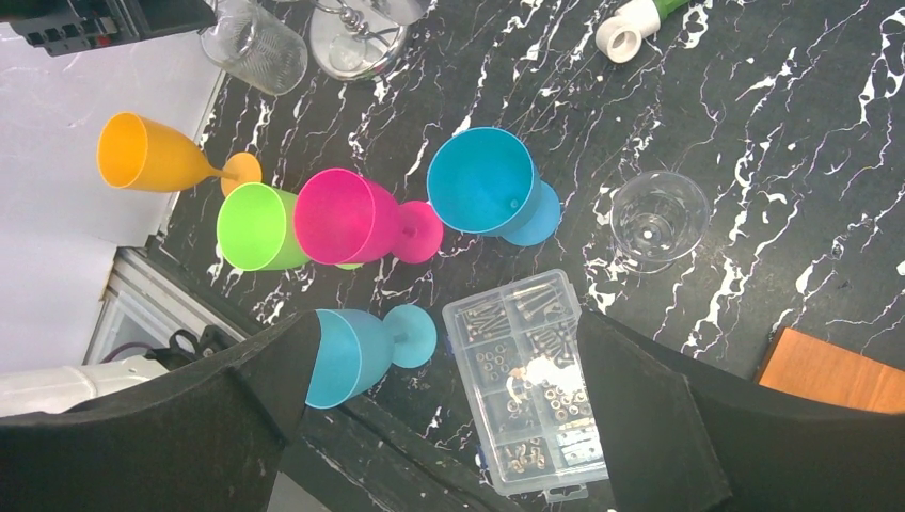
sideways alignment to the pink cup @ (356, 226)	94 millimeters to the left
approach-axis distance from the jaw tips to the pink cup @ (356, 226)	255 millimeters
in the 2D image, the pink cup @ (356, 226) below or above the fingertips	above
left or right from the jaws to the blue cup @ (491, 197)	right
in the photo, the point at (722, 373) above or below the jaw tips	below
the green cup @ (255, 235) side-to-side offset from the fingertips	193 millimeters to the left
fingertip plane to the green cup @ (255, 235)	238 millimeters
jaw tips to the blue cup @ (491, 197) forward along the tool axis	256 millimeters
